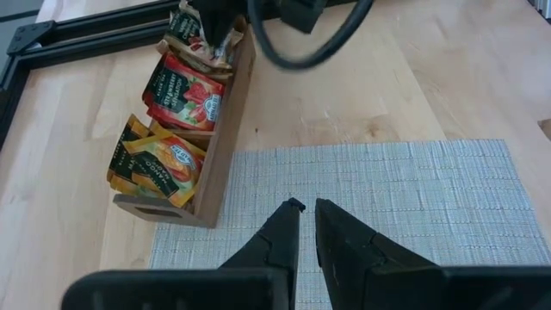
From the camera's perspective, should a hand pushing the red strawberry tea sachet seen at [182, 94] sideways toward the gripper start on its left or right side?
left
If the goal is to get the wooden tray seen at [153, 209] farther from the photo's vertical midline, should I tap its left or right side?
right
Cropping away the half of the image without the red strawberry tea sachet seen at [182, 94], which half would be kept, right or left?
left
